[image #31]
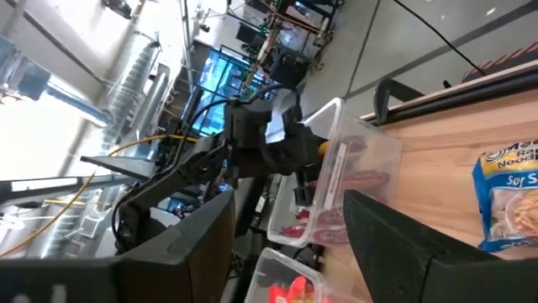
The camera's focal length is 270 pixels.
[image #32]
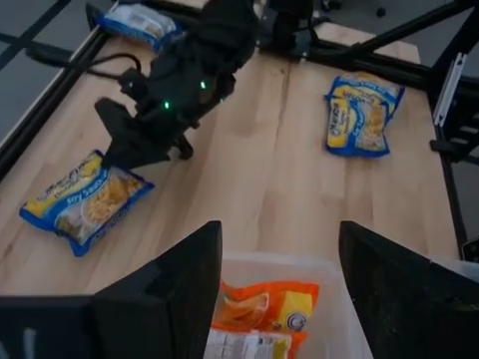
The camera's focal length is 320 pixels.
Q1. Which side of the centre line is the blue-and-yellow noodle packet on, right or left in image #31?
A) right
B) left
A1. A

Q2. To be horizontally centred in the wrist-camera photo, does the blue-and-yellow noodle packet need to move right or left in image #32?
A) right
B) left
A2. A

